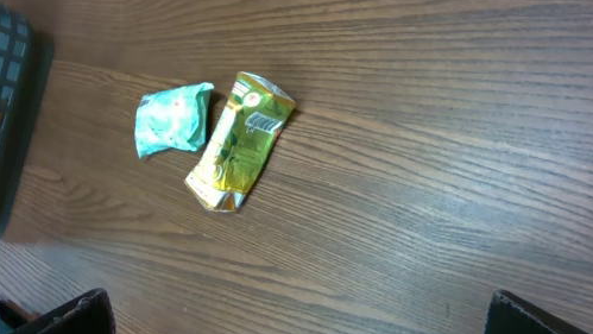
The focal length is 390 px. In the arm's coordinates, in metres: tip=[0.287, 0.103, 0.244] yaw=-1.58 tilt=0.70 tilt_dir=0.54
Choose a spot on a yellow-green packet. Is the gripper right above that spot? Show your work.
Yellow-green packet: at (220, 181)
Going straight down, the gripper lands at: (420, 253)
Offset right in the image ≈ -0.175 m
Offset up in the image ≈ 0.064 m
Image right, in the arm's axes = (cos(yaw), sin(yaw)) = (cos(-1.58), sin(-1.58)) = (-0.009, -1.000)
Image up, in the arm's axes = (-sin(yaw), cos(yaw)) = (1.000, -0.009)
Move = offset right × image right + offset up × image up = -0.175 × (-0.009, -1.000) + 0.064 × (1.000, -0.009) = (0.066, 0.174) m
Goal = tip + move = (0.287, 0.103) + (0.066, 0.174) = (0.353, 0.277) m
Distance to move = √(0.066² + 0.174²) = 0.186 m
Lined up (within 0.02 m)? 0.186 ≥ 0.02, so no
